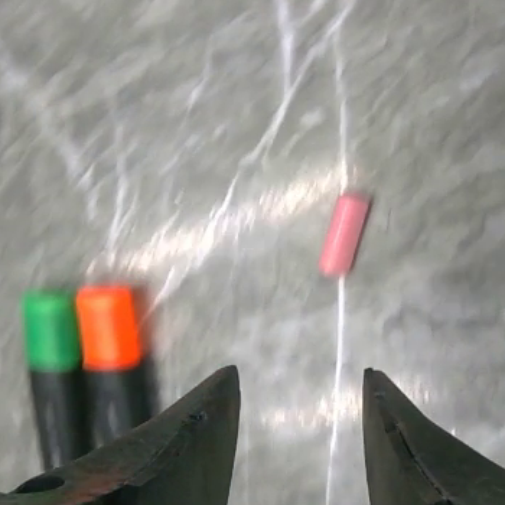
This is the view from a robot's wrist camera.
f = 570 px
Q: Suppose the picture is shown in a mirror. Does the orange cap located at [110, 332] then appear on the right?
A: yes
Q: Pushing it toward the image centre, which direction does the orange cap located at [110, 332] go: right or left?
A: right
Q: In a photo editor, should I drag the pink cap located at [351, 212] left or right to bring it horizontally closer to the green cap located at [52, 332]?
A: left
Q: Is a leftward move in the image the correct choice for getting from the pink cap located at [351, 212] to the green cap located at [52, 332]?
A: yes
